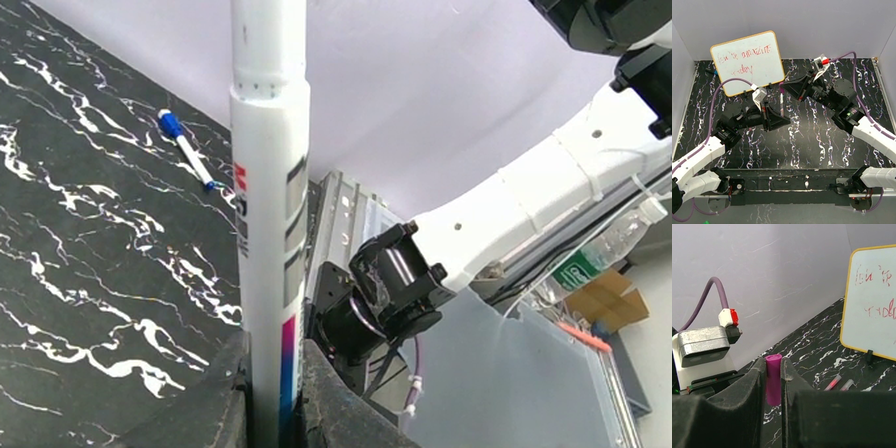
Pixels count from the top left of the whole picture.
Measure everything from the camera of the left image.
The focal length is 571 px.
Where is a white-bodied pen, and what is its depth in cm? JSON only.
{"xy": [269, 194], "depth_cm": 8.0}
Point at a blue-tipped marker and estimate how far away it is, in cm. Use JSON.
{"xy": [187, 150], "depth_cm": 62.9}
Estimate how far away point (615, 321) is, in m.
2.551
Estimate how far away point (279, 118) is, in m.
0.072
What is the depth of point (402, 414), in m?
0.571
